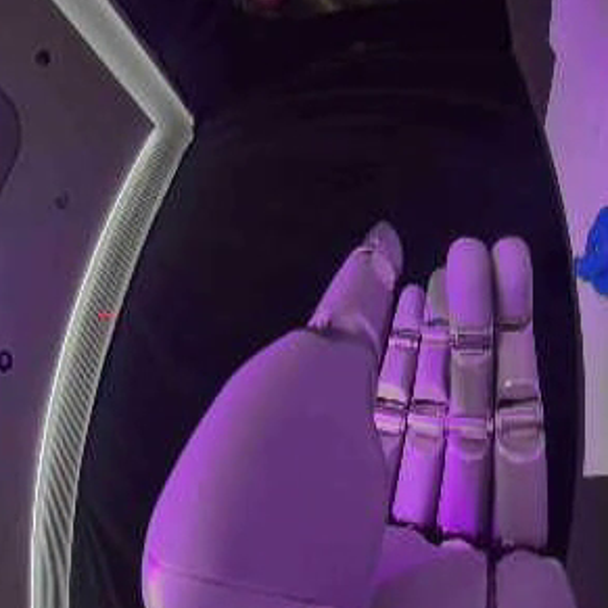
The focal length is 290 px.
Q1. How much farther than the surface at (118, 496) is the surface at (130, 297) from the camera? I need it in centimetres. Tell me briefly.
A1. Approximately 46.6 centimetres.

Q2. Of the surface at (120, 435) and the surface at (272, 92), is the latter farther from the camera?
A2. Yes.

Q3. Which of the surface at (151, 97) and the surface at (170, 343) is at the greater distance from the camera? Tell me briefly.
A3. Looks like the surface at (151, 97).

